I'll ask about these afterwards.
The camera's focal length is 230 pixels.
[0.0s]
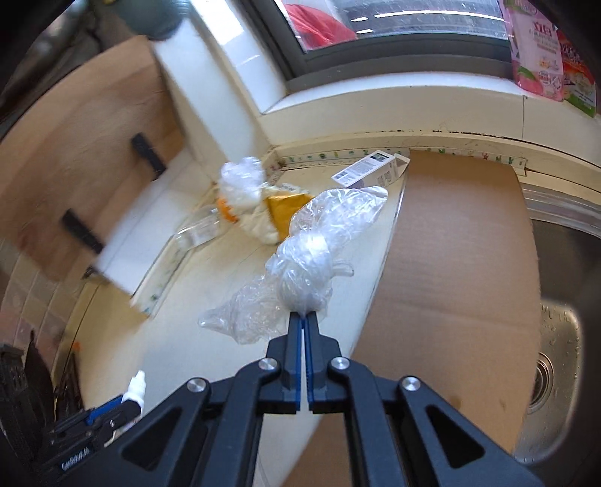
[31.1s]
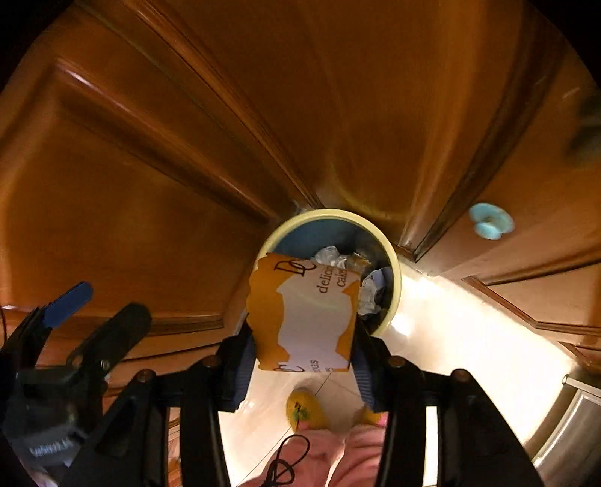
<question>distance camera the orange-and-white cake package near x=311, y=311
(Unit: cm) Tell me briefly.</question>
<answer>Roughly 10.1 cm from the viewpoint.</answer>
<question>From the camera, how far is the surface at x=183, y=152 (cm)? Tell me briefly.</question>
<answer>Roughly 25.1 cm from the viewpoint.</answer>
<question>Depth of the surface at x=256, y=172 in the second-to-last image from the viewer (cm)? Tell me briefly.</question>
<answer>Approximately 27.0 cm.</answer>
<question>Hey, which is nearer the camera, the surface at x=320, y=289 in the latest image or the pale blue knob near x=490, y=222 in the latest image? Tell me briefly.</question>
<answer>Looks like the surface at x=320, y=289 in the latest image.</answer>
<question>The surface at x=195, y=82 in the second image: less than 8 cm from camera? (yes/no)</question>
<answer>no</answer>
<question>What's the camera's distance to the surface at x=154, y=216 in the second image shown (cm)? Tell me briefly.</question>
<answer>Roughly 26.2 cm.</answer>
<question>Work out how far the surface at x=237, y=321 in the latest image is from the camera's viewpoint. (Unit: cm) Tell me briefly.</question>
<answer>I'd estimate 57.9 cm.</answer>
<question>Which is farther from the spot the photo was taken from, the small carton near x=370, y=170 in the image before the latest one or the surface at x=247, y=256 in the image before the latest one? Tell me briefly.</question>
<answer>The surface at x=247, y=256 in the image before the latest one.</answer>
